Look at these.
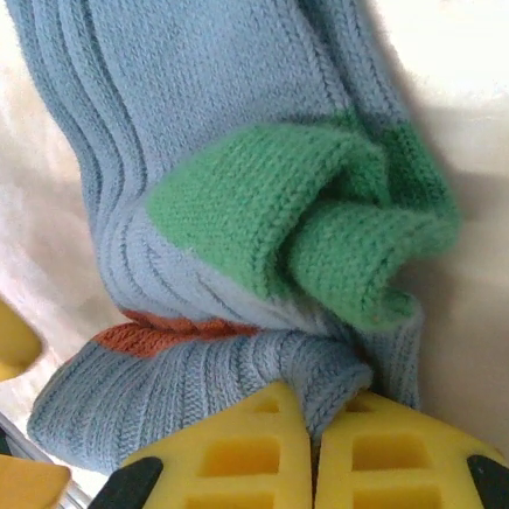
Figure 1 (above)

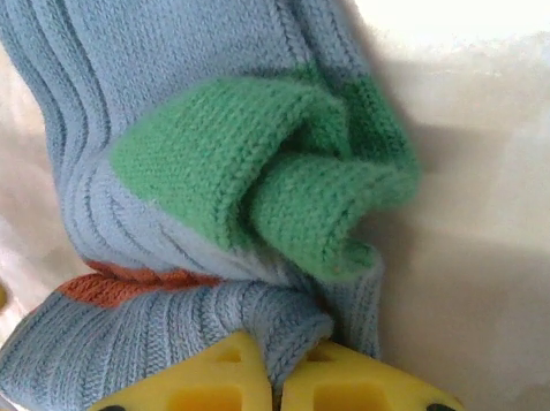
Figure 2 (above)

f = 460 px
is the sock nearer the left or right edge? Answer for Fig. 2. Left.
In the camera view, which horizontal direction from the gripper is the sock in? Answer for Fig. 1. Left.
